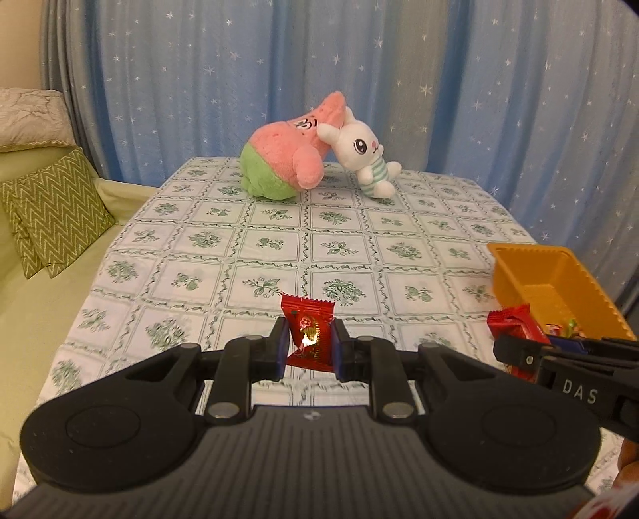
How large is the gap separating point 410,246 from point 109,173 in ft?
4.122

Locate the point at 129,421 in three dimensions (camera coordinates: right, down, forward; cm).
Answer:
(-4.0, 3.7, 4.9)

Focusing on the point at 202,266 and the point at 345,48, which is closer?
the point at 202,266

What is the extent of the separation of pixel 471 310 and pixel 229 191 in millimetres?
466

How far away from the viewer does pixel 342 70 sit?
0.697 m

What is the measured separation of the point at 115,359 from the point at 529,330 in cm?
36.7

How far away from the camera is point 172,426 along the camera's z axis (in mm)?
51

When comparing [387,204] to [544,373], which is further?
[387,204]

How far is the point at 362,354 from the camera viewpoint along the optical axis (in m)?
0.098

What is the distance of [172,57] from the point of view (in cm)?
74.3

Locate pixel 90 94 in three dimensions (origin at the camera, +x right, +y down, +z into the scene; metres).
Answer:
(-0.897, -0.639, 0.829)

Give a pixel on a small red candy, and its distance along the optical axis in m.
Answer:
(310,335), 0.144 m

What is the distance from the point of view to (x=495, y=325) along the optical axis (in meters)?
0.170

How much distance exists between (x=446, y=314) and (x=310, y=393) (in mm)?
198

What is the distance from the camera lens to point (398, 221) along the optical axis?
1.676 feet

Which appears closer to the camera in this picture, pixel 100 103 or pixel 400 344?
pixel 400 344

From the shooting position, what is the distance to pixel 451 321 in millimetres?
333

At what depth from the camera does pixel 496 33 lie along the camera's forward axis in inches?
20.08
